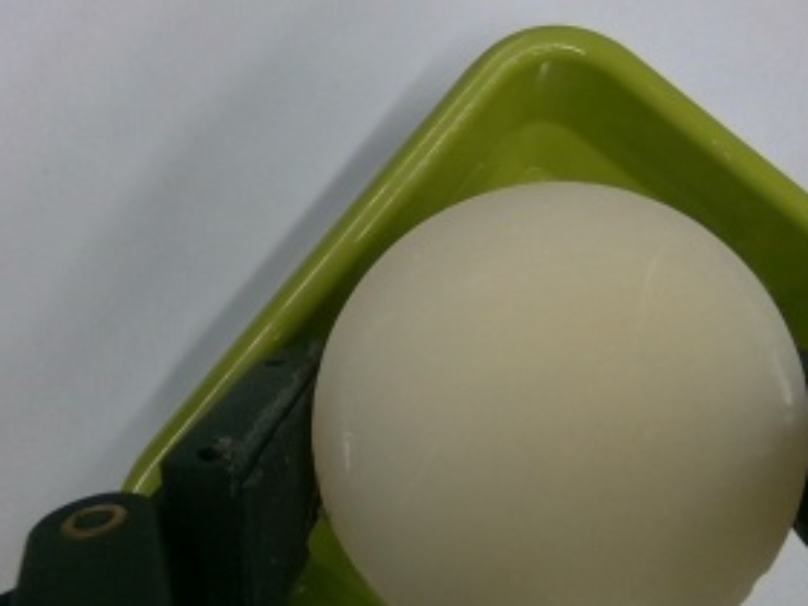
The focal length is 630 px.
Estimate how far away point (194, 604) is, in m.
0.068
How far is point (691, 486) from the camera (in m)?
0.075
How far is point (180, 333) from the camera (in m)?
0.132
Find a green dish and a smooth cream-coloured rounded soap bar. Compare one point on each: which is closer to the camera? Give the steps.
Green dish: pixel (561, 111), depth ~ 13.0 cm
Smooth cream-coloured rounded soap bar: pixel (561, 416), depth ~ 7.4 cm
Depths: 7.4 < 13.0
Closer: smooth cream-coloured rounded soap bar
